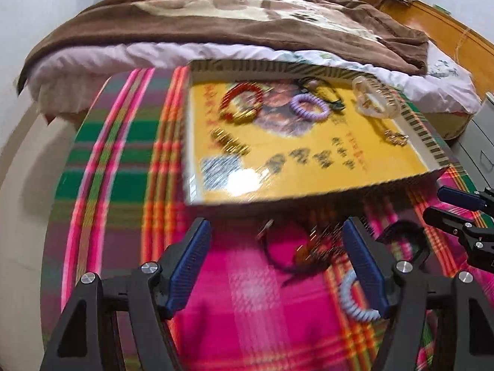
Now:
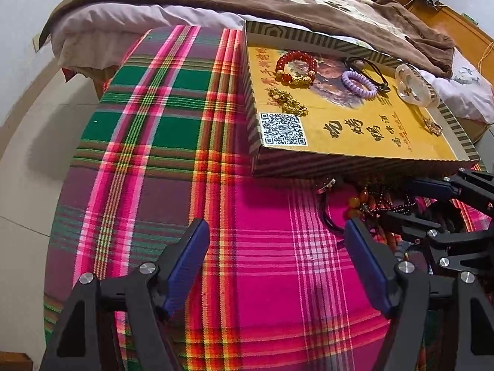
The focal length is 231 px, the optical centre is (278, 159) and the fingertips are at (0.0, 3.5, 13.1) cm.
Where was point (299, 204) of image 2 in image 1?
[238, 247]
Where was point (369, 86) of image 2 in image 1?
[322, 107]
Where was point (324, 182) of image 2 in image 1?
[263, 223]
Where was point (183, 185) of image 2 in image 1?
[136, 237]
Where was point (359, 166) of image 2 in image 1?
[298, 203]
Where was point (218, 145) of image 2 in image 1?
[163, 198]
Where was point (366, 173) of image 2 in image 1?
[311, 206]
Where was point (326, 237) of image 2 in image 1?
[266, 276]
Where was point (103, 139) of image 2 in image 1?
[71, 198]
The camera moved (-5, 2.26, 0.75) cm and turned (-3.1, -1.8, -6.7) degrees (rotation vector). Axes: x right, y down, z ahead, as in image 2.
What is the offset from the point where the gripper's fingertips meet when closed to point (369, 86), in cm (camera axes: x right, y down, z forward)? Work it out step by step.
Same point in image 1: (322, 107)
Lens distortion: too large to triangulate
Depth by eye ≈ 29.5 cm
Right of the camera ≈ 12.9 cm
Down from the camera ≈ -10.2 cm
Offset = (right, down, depth) - fingertips = (12.9, -10.2, 29.5) - (0.0, 3.5, 13.1) = (12.9, -13.7, 16.4) cm
Is that point where the fingertips would close? no
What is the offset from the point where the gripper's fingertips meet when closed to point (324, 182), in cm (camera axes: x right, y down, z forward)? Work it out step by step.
Same point in image 1: (263, 223)
Lens distortion: small
Without the rotation = (263, 223) rotated by (3.1, 1.8, 6.7) degrees = (264, 208)
Shift in x = 264 - 324 = -60 px
Pixels from centre = 264 - 278 = -14 px
Depth = (focal length · move right - pixels from centre · move ahead) / shift = (231 · (-5) - (-14) · 0.75) / (-60) = (-1155 - (-10.5)) / (-60) = -1144.5 / (-60) = 19.1 cm
Right of the camera = (x - centre x) · depth / focal length = (324 - 278) · 19.1 / 231 = 3.8 cm
Down from the camera = (y - centre y) · depth / focal length = (182 - 159) · 19.1 / 231 = 1.9 cm
Offset = (right, down, depth) - fingertips = (3.8, 1.9, 19.1) - (0.0, 3.5, 13.1) = (3.8, -1.6, 6.0) cm
Is that point where the fingertips would close? no
